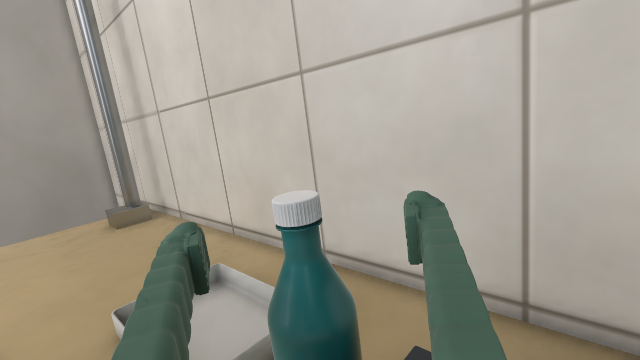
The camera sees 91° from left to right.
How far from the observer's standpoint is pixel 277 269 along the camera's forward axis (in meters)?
0.549

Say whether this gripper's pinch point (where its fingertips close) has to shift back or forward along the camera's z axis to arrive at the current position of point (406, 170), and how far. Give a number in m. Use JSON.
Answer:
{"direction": "forward", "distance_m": 0.177}

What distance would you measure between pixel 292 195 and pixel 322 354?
102 millimetres

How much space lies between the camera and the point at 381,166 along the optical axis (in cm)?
43.2

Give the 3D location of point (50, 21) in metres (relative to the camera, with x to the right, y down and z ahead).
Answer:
(-1.072, -0.631, 1.255)

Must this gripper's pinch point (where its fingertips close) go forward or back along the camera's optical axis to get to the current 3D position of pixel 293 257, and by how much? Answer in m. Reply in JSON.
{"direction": "back", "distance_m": 0.024}

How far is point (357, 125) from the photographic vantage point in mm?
443

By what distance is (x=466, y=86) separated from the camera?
13.23 inches

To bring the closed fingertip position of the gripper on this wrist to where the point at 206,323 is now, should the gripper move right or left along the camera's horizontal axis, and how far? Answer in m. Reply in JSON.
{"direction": "left", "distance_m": 0.140}

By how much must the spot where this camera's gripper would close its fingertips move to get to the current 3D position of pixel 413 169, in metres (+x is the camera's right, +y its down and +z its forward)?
(0.128, -0.051, 0.170)

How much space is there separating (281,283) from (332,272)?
35 mm

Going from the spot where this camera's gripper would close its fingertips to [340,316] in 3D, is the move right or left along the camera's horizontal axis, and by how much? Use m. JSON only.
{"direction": "right", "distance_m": 0.023}

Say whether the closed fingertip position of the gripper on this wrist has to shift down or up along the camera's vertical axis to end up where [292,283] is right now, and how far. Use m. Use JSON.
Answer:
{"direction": "down", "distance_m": 0.029}

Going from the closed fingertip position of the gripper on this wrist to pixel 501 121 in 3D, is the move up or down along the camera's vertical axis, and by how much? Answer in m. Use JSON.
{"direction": "up", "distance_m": 0.098}

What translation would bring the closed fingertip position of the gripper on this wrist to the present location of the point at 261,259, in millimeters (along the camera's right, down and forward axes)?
(-101, 113, 368)

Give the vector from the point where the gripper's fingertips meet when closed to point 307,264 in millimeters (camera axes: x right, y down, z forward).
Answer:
(2, 17, -25)

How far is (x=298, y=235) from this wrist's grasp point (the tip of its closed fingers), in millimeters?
29

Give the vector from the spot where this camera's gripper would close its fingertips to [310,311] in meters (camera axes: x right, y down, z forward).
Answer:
(0.004, 0.045, -0.032)

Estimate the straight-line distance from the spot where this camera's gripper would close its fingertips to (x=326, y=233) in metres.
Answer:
0.313

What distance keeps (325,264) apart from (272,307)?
1.83 inches
